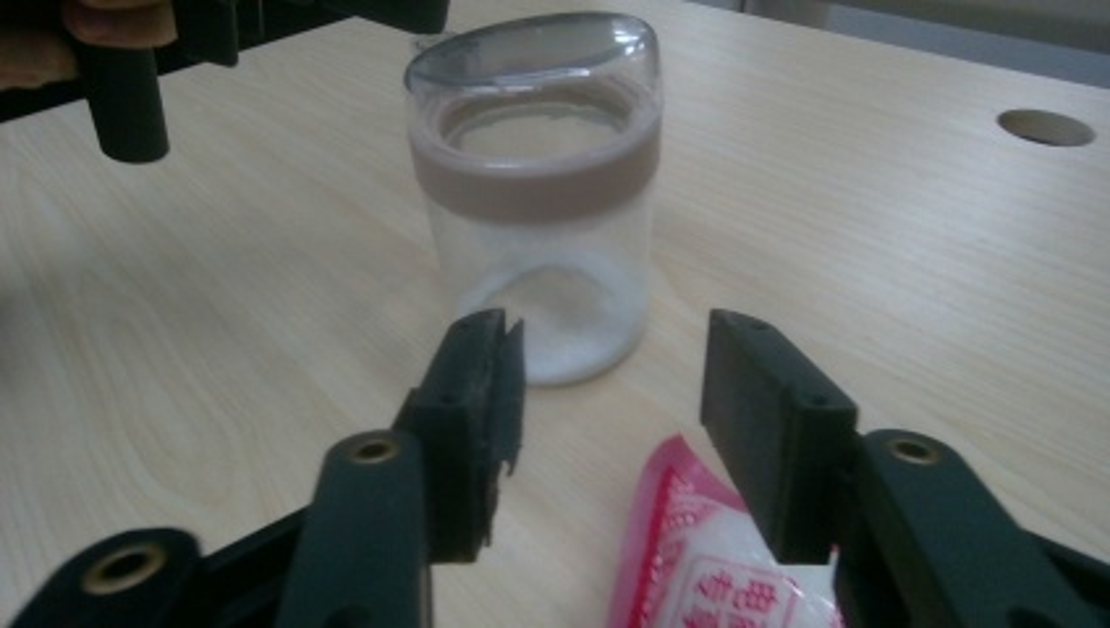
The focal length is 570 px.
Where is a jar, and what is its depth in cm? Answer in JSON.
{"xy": [543, 197], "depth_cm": 15.4}
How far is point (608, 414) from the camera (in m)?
0.204
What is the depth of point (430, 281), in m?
0.261
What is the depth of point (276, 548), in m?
0.063
